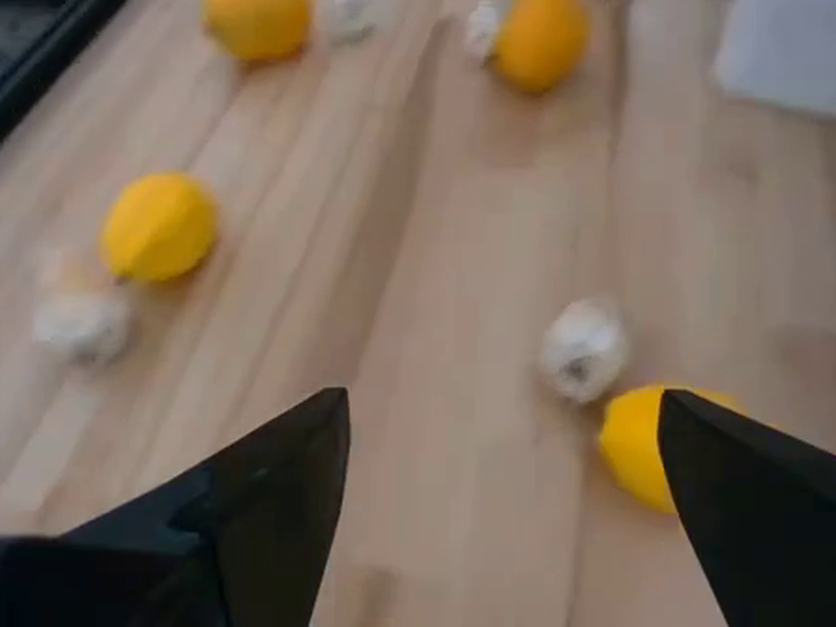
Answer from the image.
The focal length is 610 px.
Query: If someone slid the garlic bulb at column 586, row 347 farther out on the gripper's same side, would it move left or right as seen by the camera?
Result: right
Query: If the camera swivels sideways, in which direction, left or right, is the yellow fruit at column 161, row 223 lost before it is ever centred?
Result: right
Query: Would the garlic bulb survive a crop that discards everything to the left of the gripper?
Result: yes
